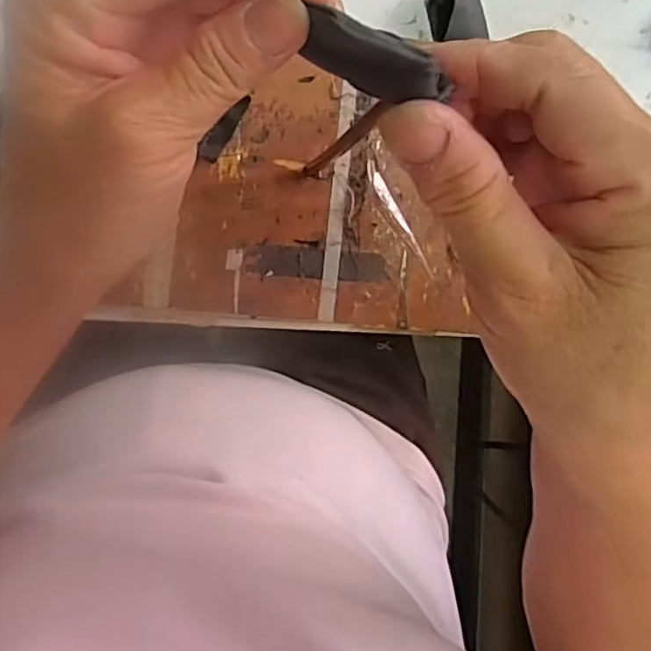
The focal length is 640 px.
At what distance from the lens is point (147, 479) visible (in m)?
0.336

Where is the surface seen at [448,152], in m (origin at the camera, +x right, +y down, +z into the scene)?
(0.029, -0.042, 0.146)

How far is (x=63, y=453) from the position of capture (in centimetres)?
34.9

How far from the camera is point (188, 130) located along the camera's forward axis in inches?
5.83

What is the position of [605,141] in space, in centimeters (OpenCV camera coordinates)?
(6.3, -4.3, 13.9)

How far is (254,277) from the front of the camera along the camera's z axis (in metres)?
0.380

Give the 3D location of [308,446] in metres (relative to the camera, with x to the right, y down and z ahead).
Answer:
(-0.011, 0.060, 0.390)

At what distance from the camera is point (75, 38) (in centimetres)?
13.7

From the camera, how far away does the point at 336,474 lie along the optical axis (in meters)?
0.386

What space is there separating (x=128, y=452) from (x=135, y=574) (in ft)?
0.331

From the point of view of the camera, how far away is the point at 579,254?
15.3 cm

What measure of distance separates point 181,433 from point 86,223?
0.226 m

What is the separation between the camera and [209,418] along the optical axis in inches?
14.81

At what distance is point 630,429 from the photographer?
0.172 m
